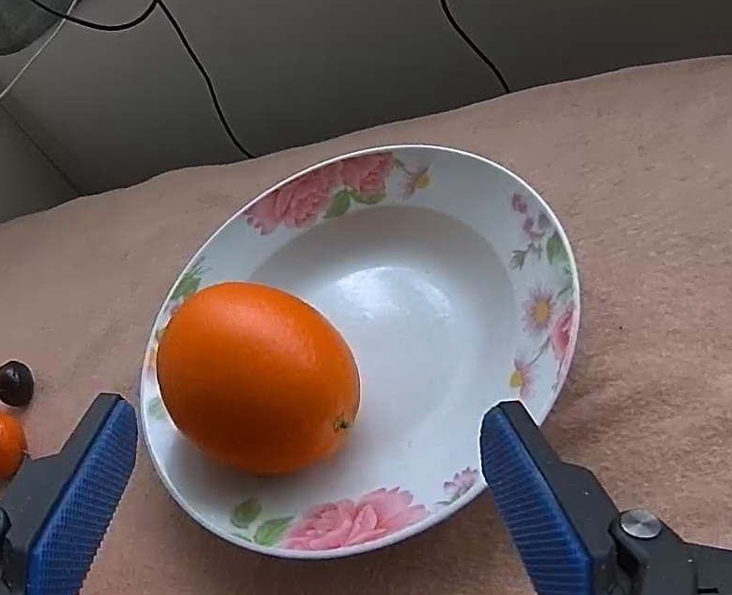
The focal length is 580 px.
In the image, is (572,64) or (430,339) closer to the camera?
(430,339)

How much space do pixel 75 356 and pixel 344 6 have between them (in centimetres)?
31.8

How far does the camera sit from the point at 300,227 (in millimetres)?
270

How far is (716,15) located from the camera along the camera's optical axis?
35.5 centimetres

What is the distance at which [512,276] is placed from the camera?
21.2 centimetres

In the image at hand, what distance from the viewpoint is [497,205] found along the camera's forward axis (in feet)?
0.739

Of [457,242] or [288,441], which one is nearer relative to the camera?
[288,441]

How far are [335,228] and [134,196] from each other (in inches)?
7.80

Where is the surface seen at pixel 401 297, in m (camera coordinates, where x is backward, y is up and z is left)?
(-0.245, 0.000, -0.015)

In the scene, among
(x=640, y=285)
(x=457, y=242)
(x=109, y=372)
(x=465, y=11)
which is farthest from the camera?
(x=465, y=11)

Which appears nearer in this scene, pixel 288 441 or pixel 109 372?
pixel 288 441

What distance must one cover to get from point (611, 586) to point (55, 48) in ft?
1.919

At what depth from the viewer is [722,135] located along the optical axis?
0.231m

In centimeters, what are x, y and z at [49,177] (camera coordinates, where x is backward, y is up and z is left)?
(-59.9, 14.0, 37.4)

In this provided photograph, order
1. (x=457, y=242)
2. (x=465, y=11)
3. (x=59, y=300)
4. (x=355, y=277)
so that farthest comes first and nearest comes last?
(x=465, y=11), (x=59, y=300), (x=355, y=277), (x=457, y=242)

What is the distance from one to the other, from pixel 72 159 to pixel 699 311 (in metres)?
0.631

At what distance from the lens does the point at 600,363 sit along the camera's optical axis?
0.198 metres

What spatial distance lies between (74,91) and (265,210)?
1.228 ft

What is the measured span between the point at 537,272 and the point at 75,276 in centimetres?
30.2

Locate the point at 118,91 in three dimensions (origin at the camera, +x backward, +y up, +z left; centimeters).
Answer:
(-49.3, 19.8, 23.7)

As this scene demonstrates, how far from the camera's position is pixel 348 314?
0.251 m

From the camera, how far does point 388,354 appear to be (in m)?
0.232

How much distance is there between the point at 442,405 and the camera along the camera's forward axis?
0.207 meters
